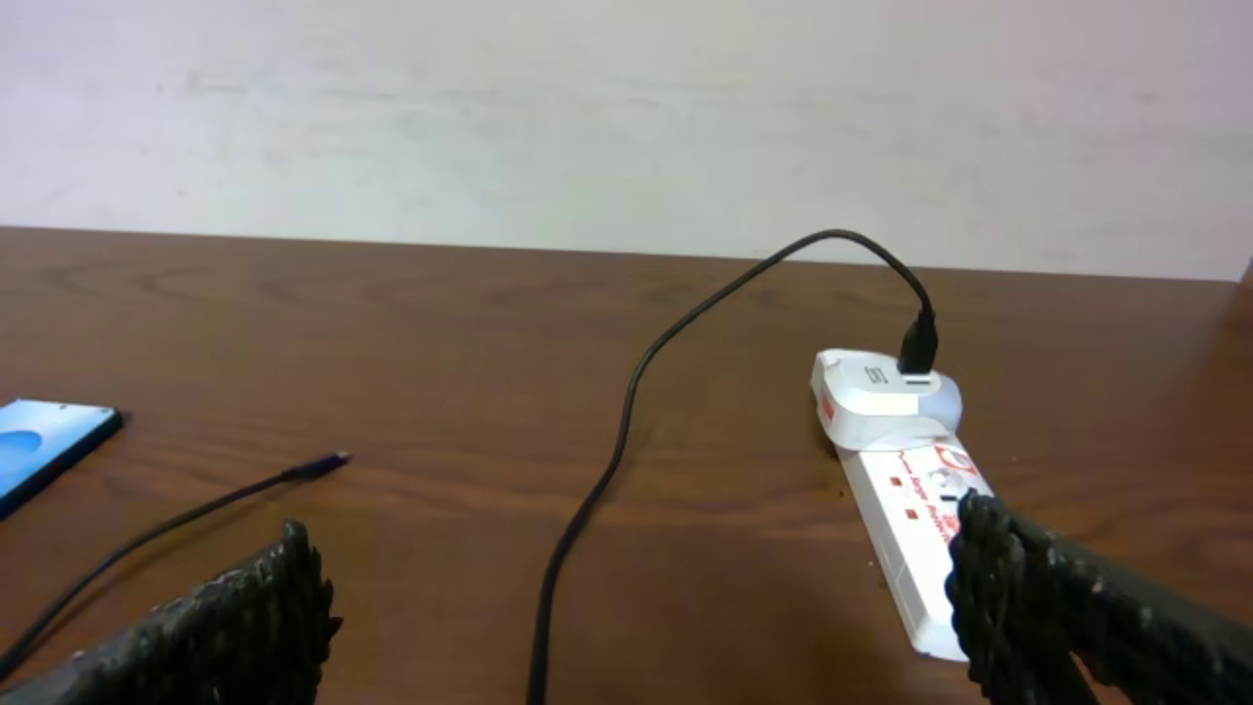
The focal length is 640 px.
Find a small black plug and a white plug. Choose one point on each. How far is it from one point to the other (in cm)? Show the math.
Small black plug: pixel (921, 343), depth ≈ 33.3 cm
White plug: pixel (889, 410), depth ≈ 32.3 cm
Offset across the image ≈ 4.0 cm
Depth offset = 33.3 − 32.3 = 1.0 cm
Straight-line distance = √(offset across the image² + depth offset²) = √(4.0² + 1.0²) = 4.1 cm
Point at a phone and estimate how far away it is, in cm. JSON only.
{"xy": [53, 431], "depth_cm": 35.8}
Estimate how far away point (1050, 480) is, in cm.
35.5
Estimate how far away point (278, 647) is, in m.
0.08
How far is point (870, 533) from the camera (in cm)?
31.5
